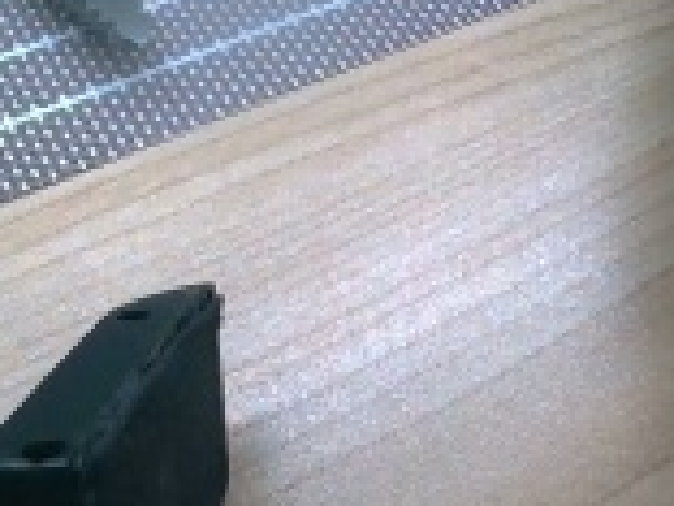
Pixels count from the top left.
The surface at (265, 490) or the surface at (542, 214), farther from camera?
The surface at (542, 214).
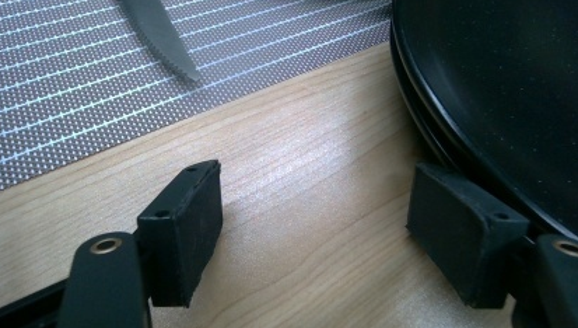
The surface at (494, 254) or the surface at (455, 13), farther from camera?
The surface at (455, 13).
